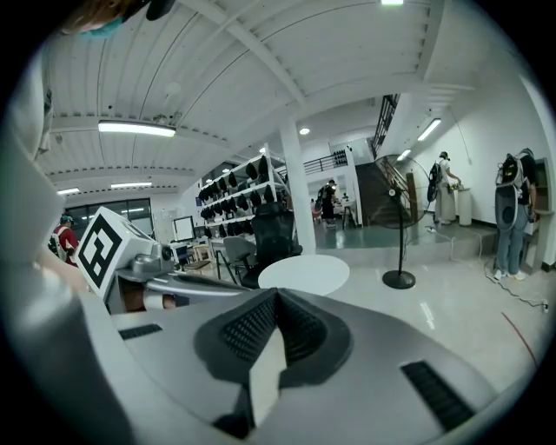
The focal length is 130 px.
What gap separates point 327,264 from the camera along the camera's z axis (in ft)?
2.372

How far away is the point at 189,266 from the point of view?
1.737 metres

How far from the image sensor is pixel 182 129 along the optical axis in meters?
1.701

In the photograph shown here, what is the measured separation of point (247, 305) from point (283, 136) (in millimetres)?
2480

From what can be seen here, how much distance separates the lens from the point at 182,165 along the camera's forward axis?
10.004ft

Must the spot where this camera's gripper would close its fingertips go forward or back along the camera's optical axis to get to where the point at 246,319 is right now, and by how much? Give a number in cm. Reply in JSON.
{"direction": "back", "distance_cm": 3.3}

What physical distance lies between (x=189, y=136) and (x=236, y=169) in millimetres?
1195

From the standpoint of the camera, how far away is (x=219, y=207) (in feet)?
7.400

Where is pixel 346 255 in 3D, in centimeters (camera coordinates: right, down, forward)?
(101.4, 49.6, 188.4)

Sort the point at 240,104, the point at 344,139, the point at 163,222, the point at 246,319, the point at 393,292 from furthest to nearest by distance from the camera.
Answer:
the point at 344,139, the point at 163,222, the point at 240,104, the point at 393,292, the point at 246,319

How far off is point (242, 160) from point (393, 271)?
7.520 m

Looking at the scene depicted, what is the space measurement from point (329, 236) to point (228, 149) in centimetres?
307.6

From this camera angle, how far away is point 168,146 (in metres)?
2.039

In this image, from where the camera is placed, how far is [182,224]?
210.7cm

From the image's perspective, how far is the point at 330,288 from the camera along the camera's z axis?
0.489 metres

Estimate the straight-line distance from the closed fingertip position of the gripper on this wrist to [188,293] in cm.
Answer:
8.1

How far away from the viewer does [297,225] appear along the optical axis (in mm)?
2087

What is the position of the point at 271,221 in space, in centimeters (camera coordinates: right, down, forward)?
(-10.8, -2.3, 147.8)

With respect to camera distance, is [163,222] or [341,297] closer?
[341,297]

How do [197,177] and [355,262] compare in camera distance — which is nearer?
[355,262]

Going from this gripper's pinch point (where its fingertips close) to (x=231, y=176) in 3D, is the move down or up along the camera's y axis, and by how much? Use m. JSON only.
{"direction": "up", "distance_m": 0.809}

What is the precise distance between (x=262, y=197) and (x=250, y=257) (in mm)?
945

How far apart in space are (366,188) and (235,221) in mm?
3453

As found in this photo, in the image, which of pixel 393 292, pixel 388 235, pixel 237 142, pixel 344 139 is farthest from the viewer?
pixel 344 139

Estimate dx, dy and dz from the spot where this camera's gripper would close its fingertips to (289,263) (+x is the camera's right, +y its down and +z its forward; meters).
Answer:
(0.064, 0.214, 0.731)

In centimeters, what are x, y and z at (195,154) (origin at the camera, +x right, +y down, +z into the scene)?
(-216.8, -174.0, 272.7)

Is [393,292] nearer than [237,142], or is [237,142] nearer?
[393,292]
